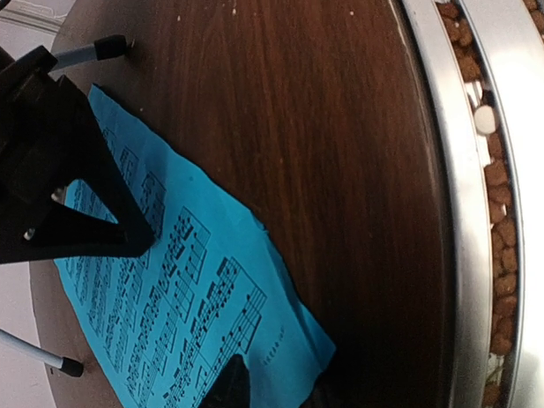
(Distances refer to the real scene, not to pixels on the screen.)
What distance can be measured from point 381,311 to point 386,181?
0.129ft

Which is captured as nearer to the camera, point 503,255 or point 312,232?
point 503,255

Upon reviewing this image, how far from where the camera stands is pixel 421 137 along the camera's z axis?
0.078m

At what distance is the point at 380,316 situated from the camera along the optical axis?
0.082 meters

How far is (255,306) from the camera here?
0.109 m

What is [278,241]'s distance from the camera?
0.106 metres

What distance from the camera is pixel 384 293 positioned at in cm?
8.2

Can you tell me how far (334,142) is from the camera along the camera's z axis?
95 millimetres

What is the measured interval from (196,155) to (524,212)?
0.427 feet

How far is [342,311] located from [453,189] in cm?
5.1

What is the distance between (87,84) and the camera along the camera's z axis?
25.9 cm

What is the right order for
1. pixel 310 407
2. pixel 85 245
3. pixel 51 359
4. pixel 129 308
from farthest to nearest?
pixel 51 359 > pixel 129 308 > pixel 85 245 > pixel 310 407

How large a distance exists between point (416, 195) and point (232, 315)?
8.4cm

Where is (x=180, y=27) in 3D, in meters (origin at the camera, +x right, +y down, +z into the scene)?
(-0.057, -0.110, 0.157)

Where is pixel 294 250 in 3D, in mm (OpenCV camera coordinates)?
(8, 16, 102)

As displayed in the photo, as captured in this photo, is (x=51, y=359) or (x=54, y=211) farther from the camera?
(x=51, y=359)

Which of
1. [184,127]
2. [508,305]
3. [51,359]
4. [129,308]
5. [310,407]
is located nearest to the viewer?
[508,305]

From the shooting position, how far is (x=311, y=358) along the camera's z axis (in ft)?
0.305

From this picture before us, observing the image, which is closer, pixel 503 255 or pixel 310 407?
pixel 503 255

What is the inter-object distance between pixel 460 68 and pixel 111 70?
25.9cm

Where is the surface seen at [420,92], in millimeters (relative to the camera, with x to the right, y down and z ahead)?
(45, -34, 79)

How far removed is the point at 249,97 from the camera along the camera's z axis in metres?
0.118
